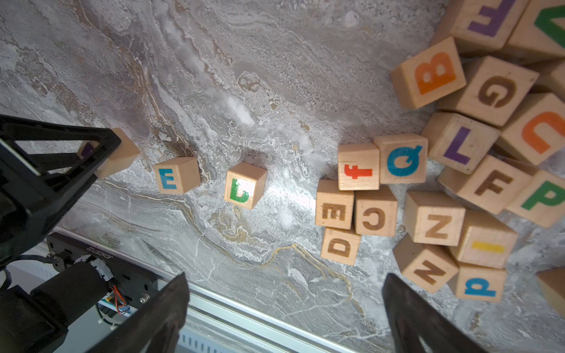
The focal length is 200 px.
measured depth of the point at (79, 288): 0.269 meters
the point at (133, 206) z-depth: 0.262 meters
measured depth of the point at (293, 205): 0.205 meters
the point at (101, 327) depth (from camera): 0.355 meters
the point at (184, 11)-to-point at (240, 327) depth gap: 0.102 meters
camera-to-point at (270, 158) distance: 0.197 meters
true distance the point at (101, 327) to the point at (184, 11): 0.493 meters
the point at (293, 205) / the point at (240, 327) distance: 0.200 meters
